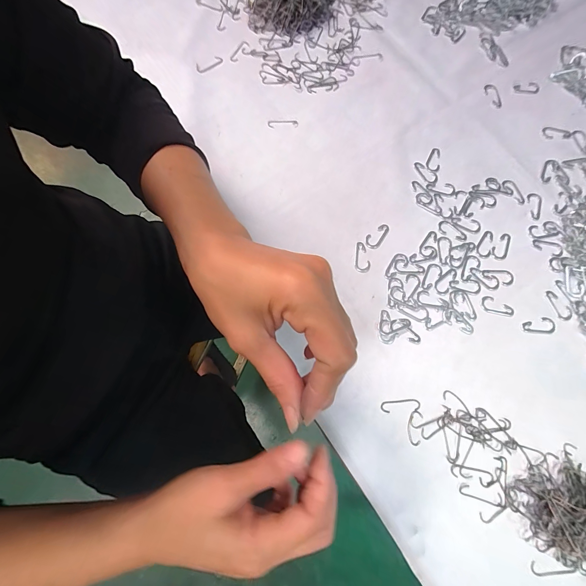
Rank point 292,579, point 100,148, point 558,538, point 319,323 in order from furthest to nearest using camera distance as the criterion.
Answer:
point 292,579, point 558,538, point 100,148, point 319,323

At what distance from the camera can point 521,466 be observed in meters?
0.29

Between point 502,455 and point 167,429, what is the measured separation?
0.37 m

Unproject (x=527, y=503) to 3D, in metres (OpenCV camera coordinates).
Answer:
(0.225, 0.202, 0.285)

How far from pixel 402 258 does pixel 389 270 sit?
0.073 ft

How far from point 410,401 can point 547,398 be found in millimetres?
144

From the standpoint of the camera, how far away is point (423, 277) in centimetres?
34.5

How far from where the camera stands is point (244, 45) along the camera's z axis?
0.43 m

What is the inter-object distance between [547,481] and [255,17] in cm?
68.3

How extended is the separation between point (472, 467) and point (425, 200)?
30.0 centimetres

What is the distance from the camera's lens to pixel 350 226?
0.37 m

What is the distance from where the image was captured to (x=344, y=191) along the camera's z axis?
1.250 feet

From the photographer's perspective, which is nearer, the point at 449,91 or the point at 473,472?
the point at 473,472

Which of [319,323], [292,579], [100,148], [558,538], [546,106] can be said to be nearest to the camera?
[319,323]

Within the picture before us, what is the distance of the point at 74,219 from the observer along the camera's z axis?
0.30m

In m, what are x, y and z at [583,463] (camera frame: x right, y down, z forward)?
(0.289, 0.169, 0.295)

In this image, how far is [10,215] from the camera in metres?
0.26

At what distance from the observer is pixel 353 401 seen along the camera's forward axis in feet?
1.01

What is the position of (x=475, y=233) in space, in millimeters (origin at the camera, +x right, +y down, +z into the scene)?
(222, -72, 360)

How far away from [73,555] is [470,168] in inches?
20.52

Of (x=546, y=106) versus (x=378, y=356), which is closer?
(x=378, y=356)

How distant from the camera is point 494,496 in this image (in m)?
0.29

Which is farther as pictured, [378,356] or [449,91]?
[449,91]
